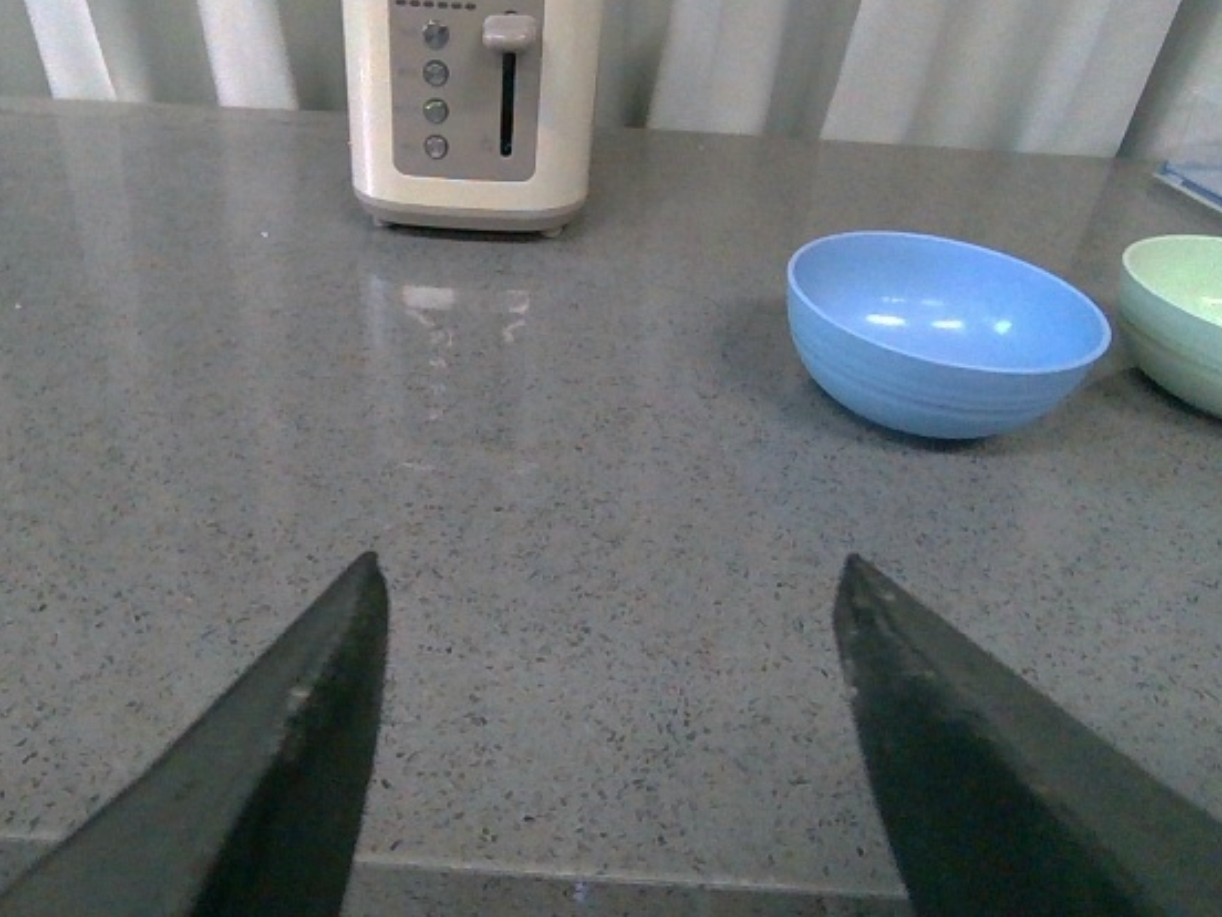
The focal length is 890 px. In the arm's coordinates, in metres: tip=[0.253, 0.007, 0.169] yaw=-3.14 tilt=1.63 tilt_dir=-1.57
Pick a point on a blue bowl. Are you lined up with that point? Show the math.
Blue bowl: at (933, 335)
Going straight down, the gripper lands: below the image
Error right in the image: about 0.201 m
Error up in the image: about 0.322 m
Image right, in the arm's axes = (cos(yaw), sin(yaw)) = (cos(-3.14), sin(-3.14)) = (-1.000, -0.002)
Image up, in the arm's axes = (-sin(yaw), cos(yaw)) = (0.002, -1.000)
Move = error right * image right + error up * image up = 0.201 * (-1.000, -0.002) + 0.322 * (0.002, -1.000) = (-0.200, -0.322) m
Target = tip + move = (0.253, 0.007) + (-0.200, -0.322) = (0.053, -0.315) m
Length of the move = sqrt((-0.200)^2 + (-0.322)^2) = 0.379 m
Lined up (within 0.02 m)? 0.379 >= 0.02, so no
